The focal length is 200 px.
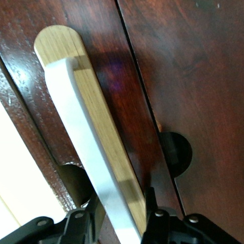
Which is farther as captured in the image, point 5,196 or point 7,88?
point 5,196

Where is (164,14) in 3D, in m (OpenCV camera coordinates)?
(0.027, -0.068, 0.123)

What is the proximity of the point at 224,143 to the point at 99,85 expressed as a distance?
10.5 cm

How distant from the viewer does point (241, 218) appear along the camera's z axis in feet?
0.56

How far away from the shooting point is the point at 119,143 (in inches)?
5.66

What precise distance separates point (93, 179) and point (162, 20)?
108 mm

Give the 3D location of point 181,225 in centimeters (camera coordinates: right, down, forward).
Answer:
(3.3, 5.8, 10.6)

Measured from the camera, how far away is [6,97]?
0.459ft

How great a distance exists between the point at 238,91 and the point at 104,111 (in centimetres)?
9.7

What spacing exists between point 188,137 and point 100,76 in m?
0.08

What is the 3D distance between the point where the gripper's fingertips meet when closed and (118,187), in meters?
0.04

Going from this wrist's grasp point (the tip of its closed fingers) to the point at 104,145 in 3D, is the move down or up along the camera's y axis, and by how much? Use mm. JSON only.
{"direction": "up", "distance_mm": 38}

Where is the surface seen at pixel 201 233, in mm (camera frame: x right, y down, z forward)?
(39, 54, 91)

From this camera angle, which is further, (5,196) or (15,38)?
(5,196)

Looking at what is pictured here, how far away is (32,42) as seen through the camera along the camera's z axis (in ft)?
0.43

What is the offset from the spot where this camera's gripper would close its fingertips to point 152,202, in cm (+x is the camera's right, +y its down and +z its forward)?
(1.9, -0.2, -3.5)

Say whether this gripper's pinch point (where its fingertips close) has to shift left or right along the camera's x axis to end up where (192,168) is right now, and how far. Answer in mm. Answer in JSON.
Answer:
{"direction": "right", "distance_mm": 57}

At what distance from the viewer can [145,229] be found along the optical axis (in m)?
0.16

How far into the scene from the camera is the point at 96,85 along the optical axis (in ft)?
0.44

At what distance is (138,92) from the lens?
5.45 inches

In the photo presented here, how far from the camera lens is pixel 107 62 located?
133 millimetres

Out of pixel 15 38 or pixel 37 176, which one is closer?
pixel 15 38

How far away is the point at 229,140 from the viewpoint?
5.80 inches

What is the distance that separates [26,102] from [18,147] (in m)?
0.04

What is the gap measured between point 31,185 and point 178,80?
0.460 ft
